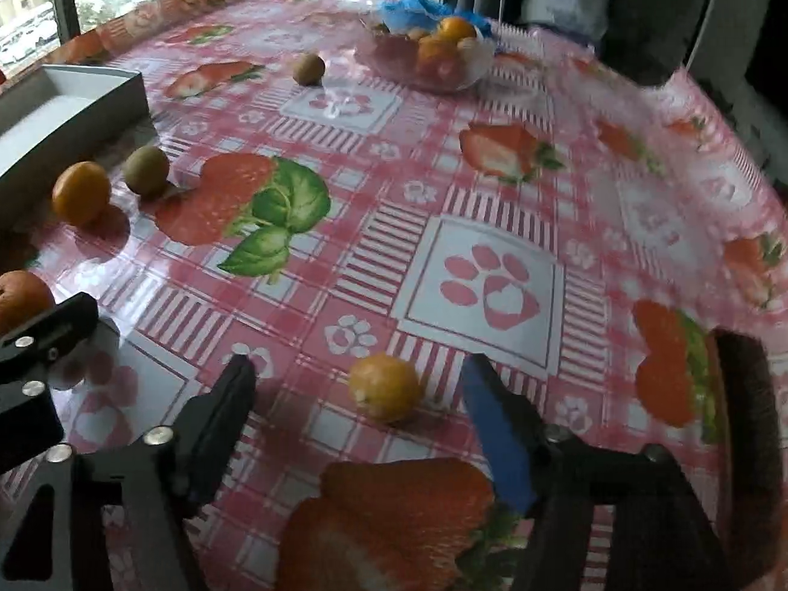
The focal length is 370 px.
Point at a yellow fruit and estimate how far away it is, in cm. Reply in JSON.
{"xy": [384, 386], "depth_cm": 11.2}
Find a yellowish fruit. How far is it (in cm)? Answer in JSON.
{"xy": [147, 168], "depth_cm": 17.0}
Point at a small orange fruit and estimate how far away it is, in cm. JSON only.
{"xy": [83, 190], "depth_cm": 15.0}
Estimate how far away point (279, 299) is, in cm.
15.0
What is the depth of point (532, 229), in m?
0.188
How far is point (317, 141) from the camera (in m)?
0.223
